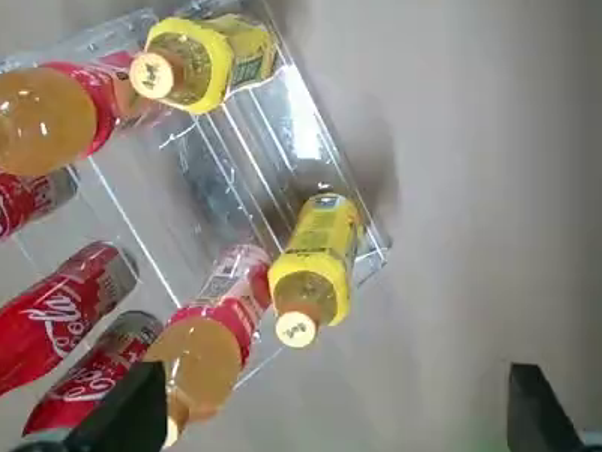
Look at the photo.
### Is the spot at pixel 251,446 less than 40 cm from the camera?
no

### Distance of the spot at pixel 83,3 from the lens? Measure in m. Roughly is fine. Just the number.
0.58

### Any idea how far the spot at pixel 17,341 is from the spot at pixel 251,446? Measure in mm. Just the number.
426

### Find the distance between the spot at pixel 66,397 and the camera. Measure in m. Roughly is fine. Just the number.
0.42

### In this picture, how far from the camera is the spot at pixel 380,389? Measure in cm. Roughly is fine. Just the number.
68

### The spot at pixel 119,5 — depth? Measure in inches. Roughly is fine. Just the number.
23

